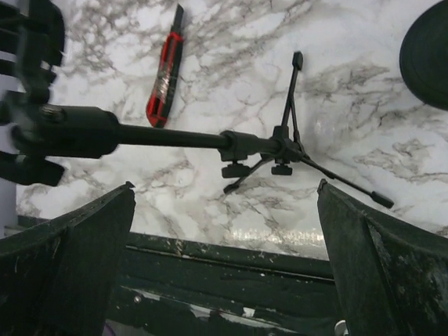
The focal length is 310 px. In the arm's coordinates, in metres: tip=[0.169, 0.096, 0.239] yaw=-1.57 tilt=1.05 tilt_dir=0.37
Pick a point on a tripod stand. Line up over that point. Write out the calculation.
Tripod stand: pixel (283, 149)
Going straight down, the gripper lands at: (340, 178)
Offset right in the picture ~ -0.038 m
Offset up in the picture ~ 0.031 m
Picture right, in the arm's axes = (cos(yaw), sin(yaw)) = (cos(-1.57), sin(-1.57)) = (0.001, -1.000)
Picture up, in the arm's axes = (-sin(yaw), cos(yaw)) = (1.000, 0.001)
Move = offset right * picture right + offset up * picture up = -0.038 * (0.001, -1.000) + 0.031 * (1.000, 0.001) = (0.031, 0.038) m
New position = tip + move = (0.169, 0.096) + (0.031, 0.038) = (0.200, 0.134) m
Distance to move = sqrt(0.031**2 + 0.038**2) = 0.049 m
Lined up before moving (within 0.02 m)? 0.049 >= 0.02, so no
